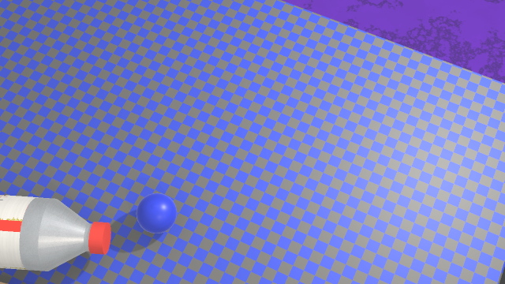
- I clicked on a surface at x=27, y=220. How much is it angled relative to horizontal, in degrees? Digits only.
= 2
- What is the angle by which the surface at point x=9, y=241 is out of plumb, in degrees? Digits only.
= 58
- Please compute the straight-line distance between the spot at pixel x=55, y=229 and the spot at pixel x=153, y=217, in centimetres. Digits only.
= 9
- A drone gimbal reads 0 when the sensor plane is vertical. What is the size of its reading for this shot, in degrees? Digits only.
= 64
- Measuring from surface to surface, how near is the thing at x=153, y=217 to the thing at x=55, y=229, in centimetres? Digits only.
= 3
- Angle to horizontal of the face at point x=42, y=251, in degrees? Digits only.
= 53
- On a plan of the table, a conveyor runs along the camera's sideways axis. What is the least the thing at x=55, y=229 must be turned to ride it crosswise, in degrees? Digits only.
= 85
